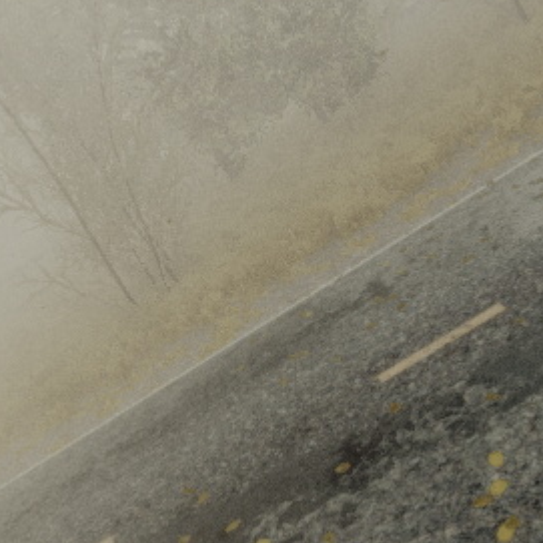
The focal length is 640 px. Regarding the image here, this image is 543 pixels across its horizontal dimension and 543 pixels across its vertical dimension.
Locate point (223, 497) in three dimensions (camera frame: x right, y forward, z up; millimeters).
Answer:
(-560, 6860, -2365)

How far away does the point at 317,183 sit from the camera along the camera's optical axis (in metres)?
15.8

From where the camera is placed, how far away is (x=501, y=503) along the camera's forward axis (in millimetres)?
5157

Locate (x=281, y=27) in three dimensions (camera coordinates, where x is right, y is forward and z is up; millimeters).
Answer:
(177, 19266, 7383)

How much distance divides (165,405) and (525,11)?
17.4m

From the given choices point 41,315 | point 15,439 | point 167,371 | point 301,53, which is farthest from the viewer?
point 41,315

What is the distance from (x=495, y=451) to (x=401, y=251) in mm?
4934

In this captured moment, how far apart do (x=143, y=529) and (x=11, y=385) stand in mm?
10236

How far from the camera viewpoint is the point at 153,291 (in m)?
15.6

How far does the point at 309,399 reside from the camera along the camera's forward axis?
7.69m

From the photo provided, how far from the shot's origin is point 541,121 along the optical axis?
1227 cm

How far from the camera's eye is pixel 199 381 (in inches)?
392

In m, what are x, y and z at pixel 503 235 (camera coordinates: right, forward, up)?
(2.86, 8.79, 0.49)

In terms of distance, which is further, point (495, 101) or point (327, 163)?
point (327, 163)

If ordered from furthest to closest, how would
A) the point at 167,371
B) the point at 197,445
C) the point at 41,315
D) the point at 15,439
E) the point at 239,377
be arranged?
the point at 41,315 > the point at 15,439 > the point at 167,371 > the point at 239,377 > the point at 197,445

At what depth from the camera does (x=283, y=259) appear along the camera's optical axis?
1297cm

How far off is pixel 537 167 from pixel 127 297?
8.99 metres

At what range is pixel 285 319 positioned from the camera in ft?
34.0

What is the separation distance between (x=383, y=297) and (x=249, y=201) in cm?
1048

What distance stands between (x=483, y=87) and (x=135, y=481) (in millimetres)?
12356

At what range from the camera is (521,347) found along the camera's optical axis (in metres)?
6.57

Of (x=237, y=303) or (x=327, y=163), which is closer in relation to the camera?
(x=237, y=303)
